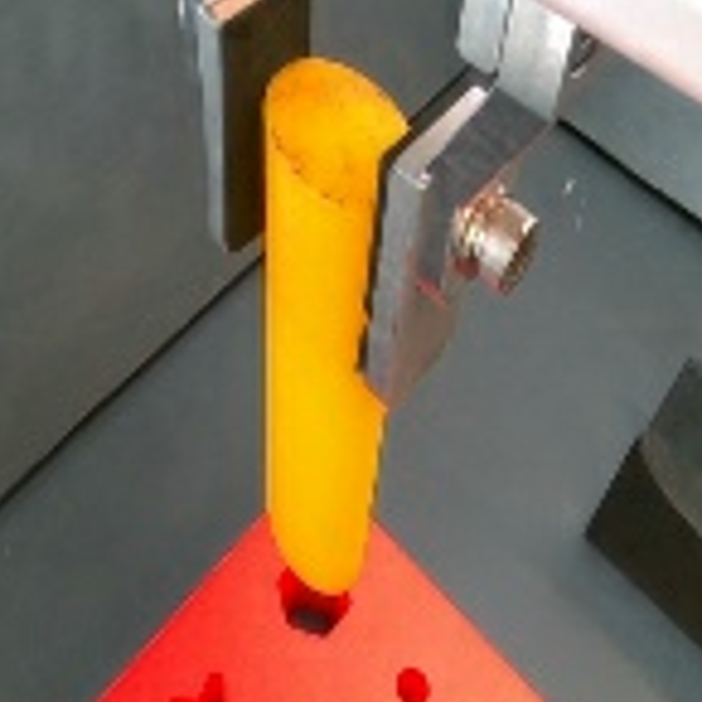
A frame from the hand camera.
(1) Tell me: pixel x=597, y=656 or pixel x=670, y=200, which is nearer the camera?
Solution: pixel x=597, y=656
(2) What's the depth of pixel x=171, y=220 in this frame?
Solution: roughly 0.480m
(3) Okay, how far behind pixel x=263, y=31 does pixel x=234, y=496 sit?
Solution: roughly 0.298m
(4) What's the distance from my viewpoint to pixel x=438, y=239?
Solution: roughly 0.120m
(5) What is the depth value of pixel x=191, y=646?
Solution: roughly 0.341m
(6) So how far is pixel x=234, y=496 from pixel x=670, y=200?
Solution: roughly 0.377m
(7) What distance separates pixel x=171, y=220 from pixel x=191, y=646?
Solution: roughly 0.220m
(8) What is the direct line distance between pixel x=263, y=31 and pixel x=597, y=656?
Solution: roughly 0.356m
